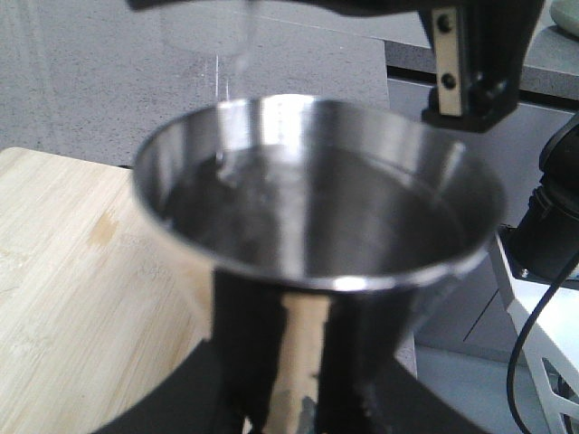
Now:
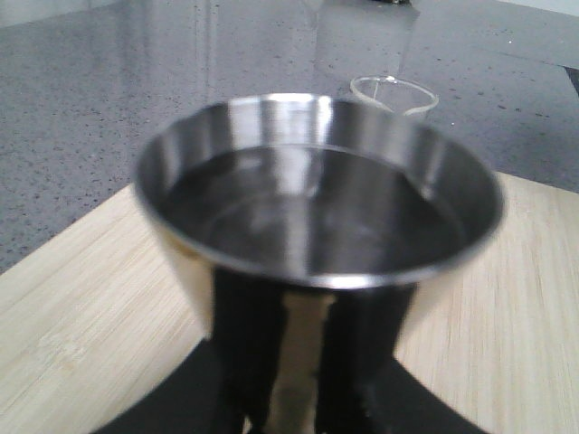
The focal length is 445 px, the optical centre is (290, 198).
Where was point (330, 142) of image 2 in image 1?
moved
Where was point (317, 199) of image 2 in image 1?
moved
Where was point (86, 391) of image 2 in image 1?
out of view
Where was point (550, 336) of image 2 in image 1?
hidden
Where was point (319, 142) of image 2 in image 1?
moved
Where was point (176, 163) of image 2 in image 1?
moved
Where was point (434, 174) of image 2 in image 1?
moved
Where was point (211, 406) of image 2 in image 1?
on the gripper
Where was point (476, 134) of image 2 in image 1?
hidden
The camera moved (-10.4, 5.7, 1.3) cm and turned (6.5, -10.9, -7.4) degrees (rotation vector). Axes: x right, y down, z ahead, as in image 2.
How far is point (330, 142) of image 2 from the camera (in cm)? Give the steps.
Same point in image 1: it moved, so can't triangulate
Depth by eye ≈ 11.4 cm
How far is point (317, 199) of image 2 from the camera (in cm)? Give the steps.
Same point in image 1: it moved, so can't triangulate
Depth by eye ≈ 11.5 cm
